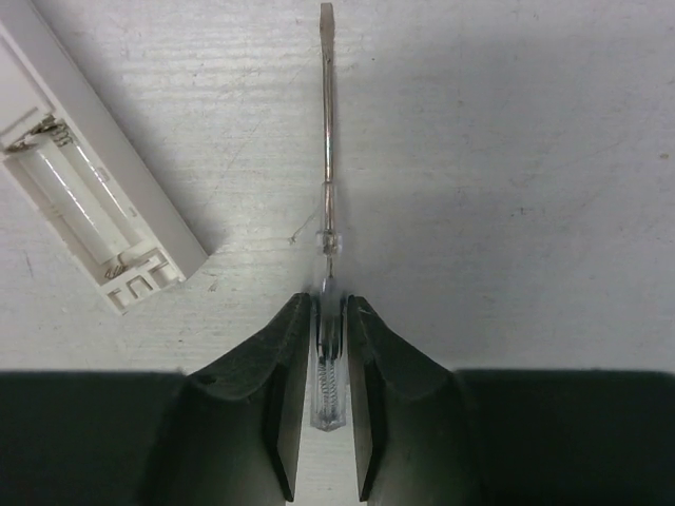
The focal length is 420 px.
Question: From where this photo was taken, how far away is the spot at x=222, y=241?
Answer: 146 mm

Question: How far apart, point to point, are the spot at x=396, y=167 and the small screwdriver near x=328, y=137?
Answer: 23 mm

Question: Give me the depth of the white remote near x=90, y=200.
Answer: 130 mm

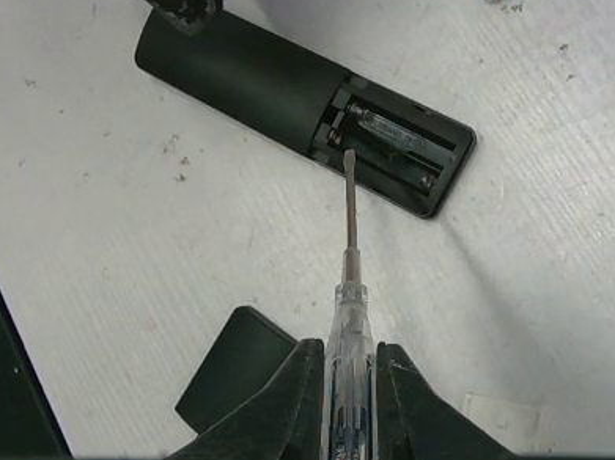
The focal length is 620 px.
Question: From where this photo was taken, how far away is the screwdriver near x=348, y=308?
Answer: 150 mm

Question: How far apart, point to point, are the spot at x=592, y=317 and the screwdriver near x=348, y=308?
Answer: 109 mm

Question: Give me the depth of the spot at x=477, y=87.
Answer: 233 mm

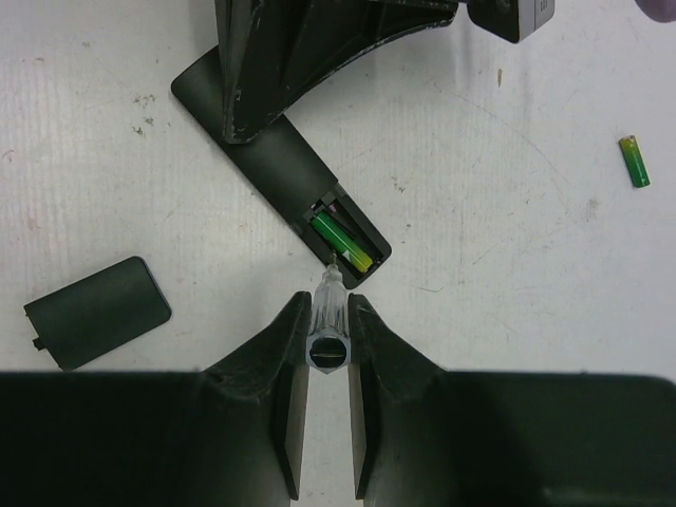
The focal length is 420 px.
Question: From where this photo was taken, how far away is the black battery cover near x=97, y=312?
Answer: 202 mm

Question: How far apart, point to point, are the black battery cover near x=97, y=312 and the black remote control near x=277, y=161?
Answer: 118 mm

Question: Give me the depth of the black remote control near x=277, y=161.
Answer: 224 mm

